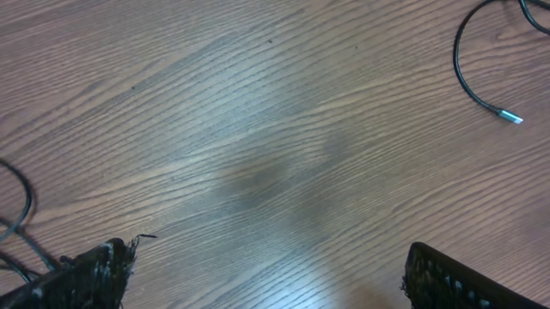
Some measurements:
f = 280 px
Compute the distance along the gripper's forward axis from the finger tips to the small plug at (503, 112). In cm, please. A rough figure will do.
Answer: 29 cm
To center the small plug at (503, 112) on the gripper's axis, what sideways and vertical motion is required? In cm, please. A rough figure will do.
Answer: Right: 31 cm; down: 3 cm
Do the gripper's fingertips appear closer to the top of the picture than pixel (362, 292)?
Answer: Yes
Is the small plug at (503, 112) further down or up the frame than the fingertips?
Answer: Up
